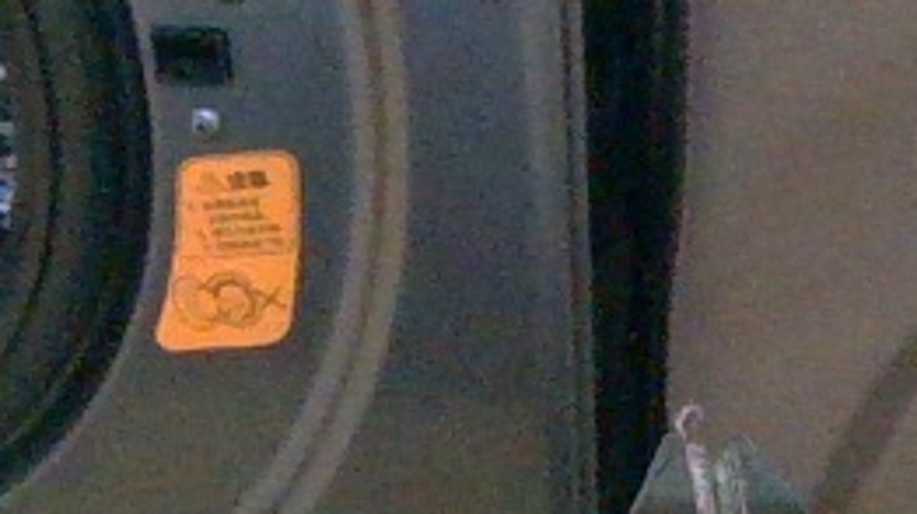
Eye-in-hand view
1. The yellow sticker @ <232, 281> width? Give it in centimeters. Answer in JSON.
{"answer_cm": 3.2}
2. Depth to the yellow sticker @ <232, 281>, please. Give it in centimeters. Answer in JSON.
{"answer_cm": 35.9}
